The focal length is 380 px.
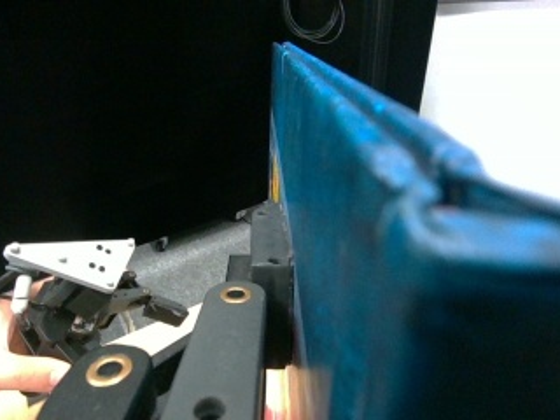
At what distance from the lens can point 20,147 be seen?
1049 mm

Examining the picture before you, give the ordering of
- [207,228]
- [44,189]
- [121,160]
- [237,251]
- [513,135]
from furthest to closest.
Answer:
[207,228] → [237,251] → [513,135] → [121,160] → [44,189]

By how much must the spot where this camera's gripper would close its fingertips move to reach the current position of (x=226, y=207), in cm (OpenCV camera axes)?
(-23.9, -1.8, 154.0)

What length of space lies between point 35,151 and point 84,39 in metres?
0.353

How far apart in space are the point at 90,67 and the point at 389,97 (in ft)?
3.439

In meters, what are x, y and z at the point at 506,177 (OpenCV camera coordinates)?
(0.864, -0.124, 1.480)

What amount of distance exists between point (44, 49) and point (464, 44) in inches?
55.73

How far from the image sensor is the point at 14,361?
10.19 inches

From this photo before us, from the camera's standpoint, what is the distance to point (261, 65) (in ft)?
4.632

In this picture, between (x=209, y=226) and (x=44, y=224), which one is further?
(x=209, y=226)

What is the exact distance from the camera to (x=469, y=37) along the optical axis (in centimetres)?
142.5

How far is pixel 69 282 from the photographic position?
0.875ft

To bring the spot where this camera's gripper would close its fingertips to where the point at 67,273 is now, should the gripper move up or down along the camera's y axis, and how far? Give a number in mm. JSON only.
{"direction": "down", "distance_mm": 38}

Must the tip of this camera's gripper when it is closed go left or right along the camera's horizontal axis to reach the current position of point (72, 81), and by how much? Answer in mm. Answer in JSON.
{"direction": "left", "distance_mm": 599}

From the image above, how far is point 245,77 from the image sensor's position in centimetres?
139.9

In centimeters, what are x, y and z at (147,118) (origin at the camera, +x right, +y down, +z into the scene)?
(-44.2, -30.7, 124.9)

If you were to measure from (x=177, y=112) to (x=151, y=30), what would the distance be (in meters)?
0.273

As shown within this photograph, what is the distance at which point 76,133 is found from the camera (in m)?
1.129

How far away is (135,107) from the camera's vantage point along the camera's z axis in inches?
47.47

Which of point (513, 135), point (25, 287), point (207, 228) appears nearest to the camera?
point (25, 287)

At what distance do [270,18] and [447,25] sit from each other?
0.691m

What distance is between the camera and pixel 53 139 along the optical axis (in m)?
1.096

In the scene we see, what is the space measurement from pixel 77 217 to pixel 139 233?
0.240 m

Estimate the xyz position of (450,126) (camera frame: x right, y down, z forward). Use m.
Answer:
(0.709, -0.347, 1.608)

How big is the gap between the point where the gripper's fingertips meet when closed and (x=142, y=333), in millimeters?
429

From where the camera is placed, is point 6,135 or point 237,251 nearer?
point 6,135

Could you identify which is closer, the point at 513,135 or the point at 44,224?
the point at 44,224
